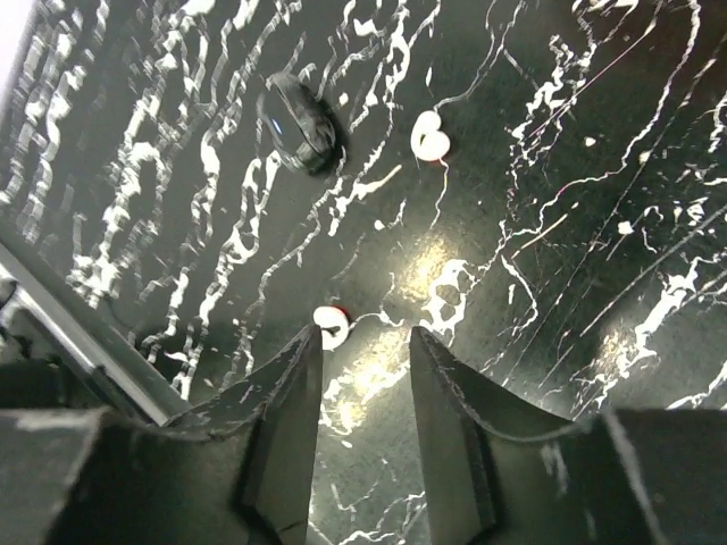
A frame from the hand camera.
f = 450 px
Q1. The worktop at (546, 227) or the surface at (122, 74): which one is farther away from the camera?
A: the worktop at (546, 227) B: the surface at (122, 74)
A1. B

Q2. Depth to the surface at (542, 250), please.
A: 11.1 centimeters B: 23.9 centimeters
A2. B

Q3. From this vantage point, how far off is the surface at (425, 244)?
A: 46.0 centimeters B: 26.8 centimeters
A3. B

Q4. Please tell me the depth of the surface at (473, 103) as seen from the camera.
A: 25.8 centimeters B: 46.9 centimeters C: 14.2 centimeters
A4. A

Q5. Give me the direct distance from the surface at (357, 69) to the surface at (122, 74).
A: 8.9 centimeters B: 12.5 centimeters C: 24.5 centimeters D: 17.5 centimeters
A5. C

